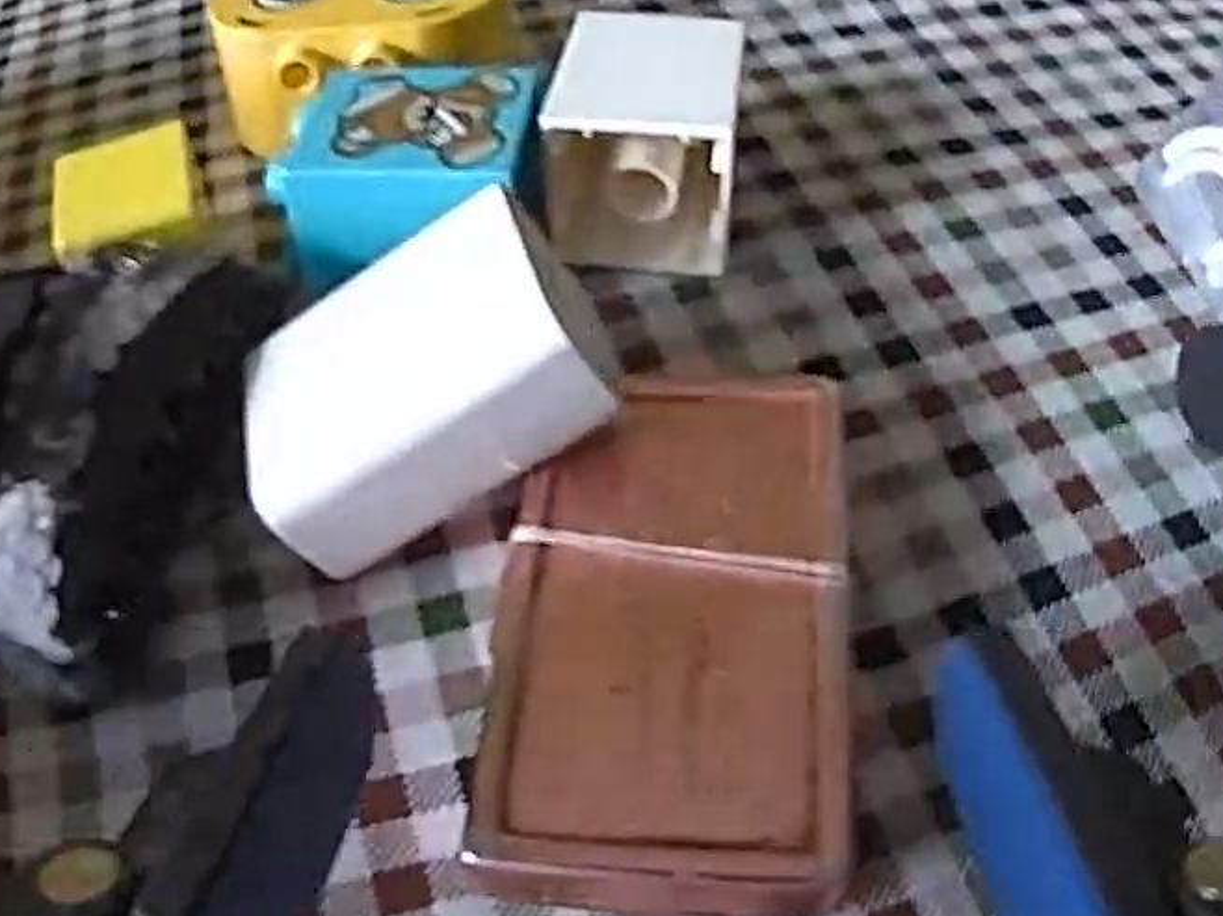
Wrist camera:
Input: Width of the white box at (640, 116) greater than 7.3 cm?
Output: No.
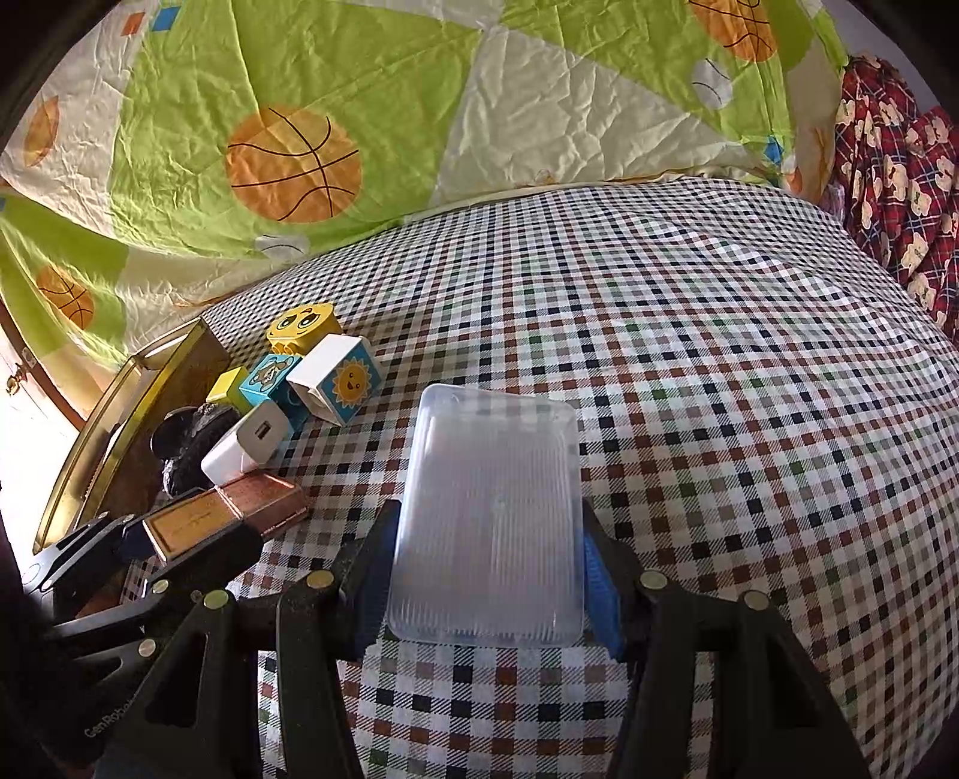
Input: Width of the translucent ribbed plastic tray greater than 6.7 cm?
Output: No.
